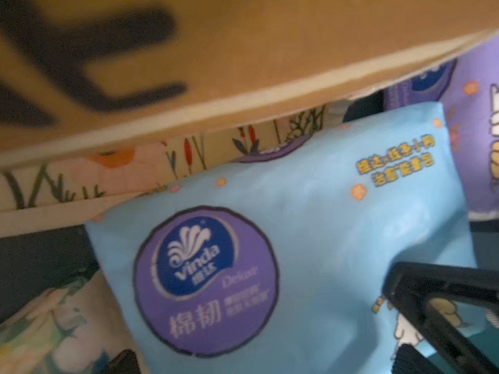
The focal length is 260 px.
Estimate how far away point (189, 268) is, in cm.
8.8
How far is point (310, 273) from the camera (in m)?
0.096
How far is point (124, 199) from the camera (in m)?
0.126
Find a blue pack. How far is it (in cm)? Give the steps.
Location: (280, 234)
Opposite edges: (134, 341), (468, 220)
Apparent size = √((468 − 134)² + (341 − 220)²) = 355 px
Actual size ≈ 13.8 cm
Distance from the camera = focal length × actual size ÷ apparent size = 260 × 13.8 ÷ 355 = 10.1 cm
